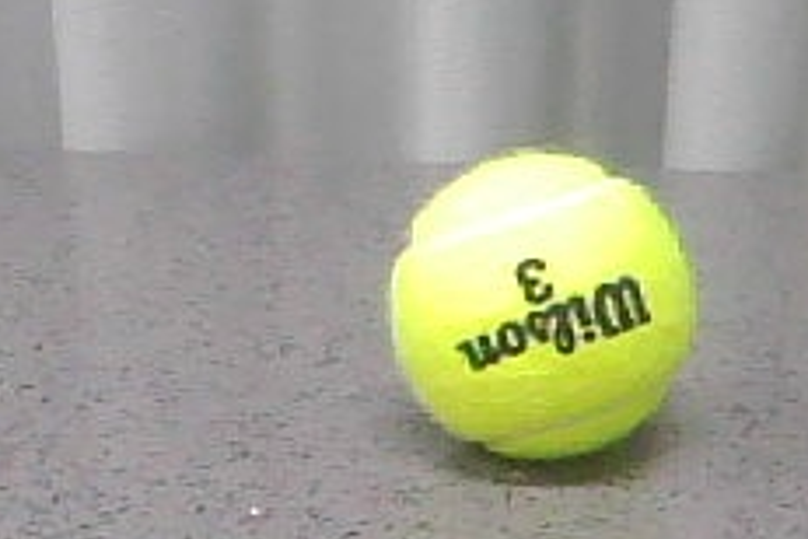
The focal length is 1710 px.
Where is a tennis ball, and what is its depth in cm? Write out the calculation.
Location: (540, 288)
Edge pixels: (390, 304), (694, 304)
Size in pixels = 694 − 390 = 304 px
Physical size ≈ 6.7 cm
Depth = focal length × physical size ÷ size in pixels = 1710 × 6.7 ÷ 304 = 37.7 cm
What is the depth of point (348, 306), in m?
0.50
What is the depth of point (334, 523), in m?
0.36
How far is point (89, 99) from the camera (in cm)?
66.2
